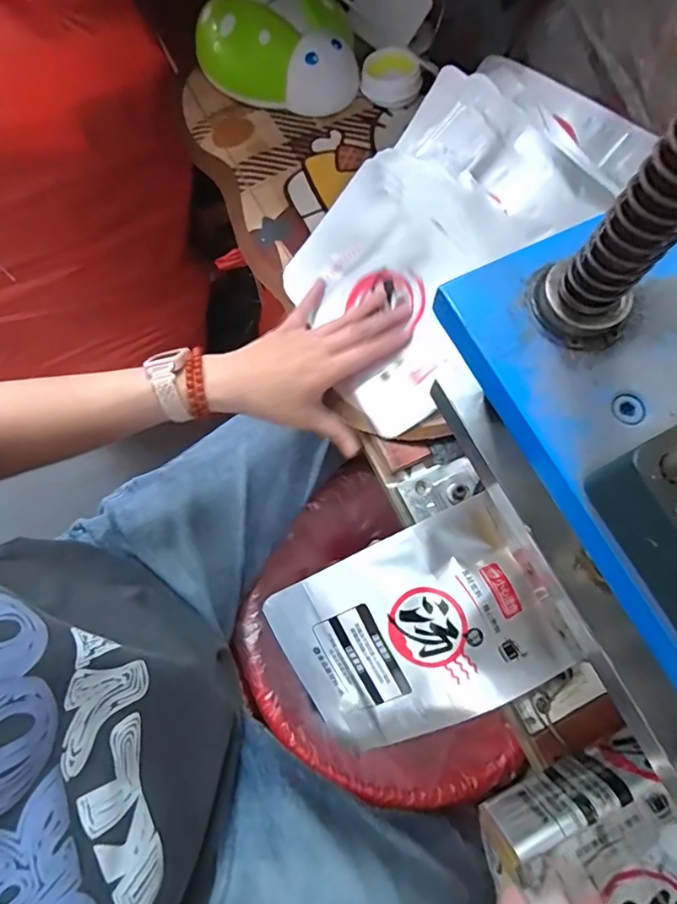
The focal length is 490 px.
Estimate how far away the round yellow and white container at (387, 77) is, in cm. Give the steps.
Edges: (391, 46), (391, 109)
Physical size ≈ 6.5 cm
Apparent size = 109 - 46 = 63 px
Distance = focal length · physical size / apparent size = 490 · 6.5 / 63 = 50.6 cm
